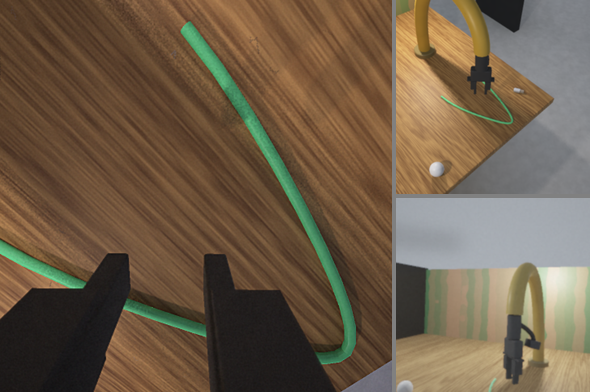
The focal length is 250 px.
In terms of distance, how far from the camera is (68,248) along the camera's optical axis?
15.5cm

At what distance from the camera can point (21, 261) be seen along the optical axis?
0.15 m

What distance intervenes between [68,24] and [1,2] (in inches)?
1.30

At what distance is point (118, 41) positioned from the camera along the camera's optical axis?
127mm

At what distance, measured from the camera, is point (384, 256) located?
160 millimetres

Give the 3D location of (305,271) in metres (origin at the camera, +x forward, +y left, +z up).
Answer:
(0.162, -0.069, -0.048)

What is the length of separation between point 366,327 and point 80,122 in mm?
223

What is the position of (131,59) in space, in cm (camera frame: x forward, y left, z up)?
(12.9, 3.4, 7.0)

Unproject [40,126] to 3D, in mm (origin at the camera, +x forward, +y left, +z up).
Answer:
(136, 86, 38)

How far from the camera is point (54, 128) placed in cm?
13.7

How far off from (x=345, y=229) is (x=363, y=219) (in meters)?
0.01

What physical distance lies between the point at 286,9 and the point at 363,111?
66 mm

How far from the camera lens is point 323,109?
0.14 meters

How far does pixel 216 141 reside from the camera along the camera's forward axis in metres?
0.14

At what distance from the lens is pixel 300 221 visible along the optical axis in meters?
0.15

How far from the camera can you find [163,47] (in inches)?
5.03
